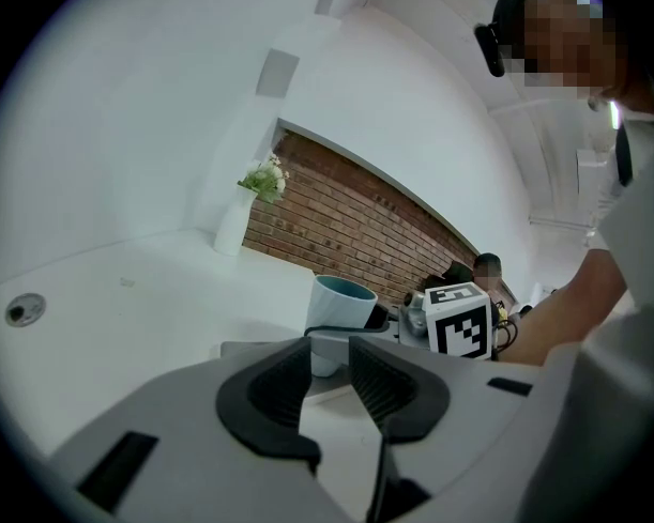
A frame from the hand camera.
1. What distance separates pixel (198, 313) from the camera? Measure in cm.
22.1 centimeters
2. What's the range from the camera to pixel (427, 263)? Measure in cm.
125.3 centimeters
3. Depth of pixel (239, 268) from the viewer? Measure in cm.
45.9 centimeters
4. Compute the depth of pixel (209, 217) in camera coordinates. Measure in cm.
62.3 centimeters
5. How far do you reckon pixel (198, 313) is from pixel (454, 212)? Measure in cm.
152.2 centimeters
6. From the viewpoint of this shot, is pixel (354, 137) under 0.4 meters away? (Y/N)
N
